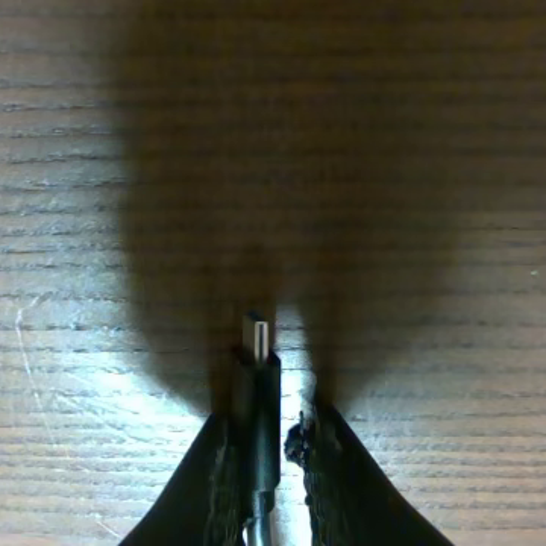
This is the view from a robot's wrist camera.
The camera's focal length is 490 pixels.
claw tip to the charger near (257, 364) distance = 0.02 m
